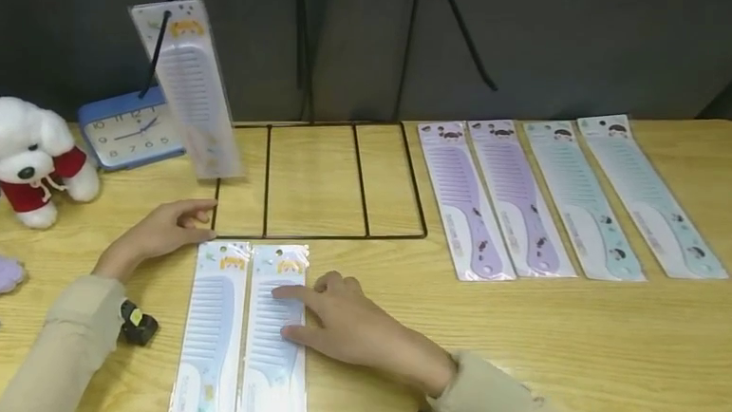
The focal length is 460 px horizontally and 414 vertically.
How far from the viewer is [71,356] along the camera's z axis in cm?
35.8

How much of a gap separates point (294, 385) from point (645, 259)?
403 millimetres

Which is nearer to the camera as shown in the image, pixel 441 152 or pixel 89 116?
pixel 89 116

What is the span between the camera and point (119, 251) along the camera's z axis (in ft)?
1.44

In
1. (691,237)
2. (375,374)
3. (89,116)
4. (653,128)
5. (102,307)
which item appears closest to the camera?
(102,307)

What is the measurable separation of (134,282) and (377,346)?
295mm

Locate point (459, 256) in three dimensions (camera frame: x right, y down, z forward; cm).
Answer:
(10.0, 6.1, 55.9)

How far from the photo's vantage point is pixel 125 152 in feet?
1.92

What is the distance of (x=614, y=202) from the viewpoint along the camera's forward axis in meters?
0.63

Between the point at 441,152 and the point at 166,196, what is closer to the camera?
the point at 166,196

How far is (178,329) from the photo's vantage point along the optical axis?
1.543 feet

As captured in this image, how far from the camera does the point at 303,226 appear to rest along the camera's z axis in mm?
562

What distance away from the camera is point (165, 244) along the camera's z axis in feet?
1.55

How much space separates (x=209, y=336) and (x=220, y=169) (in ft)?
0.71

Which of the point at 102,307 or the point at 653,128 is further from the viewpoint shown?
the point at 653,128

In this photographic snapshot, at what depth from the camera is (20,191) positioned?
1.576ft

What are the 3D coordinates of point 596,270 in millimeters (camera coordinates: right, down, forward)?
(236, 75, 568)

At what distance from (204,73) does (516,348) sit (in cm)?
42.0

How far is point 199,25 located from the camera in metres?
0.38

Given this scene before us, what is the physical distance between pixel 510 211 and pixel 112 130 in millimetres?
509

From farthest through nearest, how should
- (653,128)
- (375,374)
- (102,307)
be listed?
(653,128)
(375,374)
(102,307)

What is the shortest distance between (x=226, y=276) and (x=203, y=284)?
2.7cm

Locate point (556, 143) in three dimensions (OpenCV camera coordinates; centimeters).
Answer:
(24.5, -9.3, 69.0)
